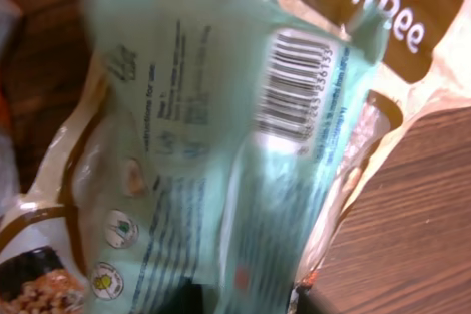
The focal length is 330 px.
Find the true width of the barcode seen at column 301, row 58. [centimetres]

1.6 centimetres

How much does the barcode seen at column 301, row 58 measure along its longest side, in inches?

1.2 inches

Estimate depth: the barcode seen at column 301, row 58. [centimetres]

8.1 centimetres

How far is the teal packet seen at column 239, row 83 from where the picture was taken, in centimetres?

8.3 centimetres

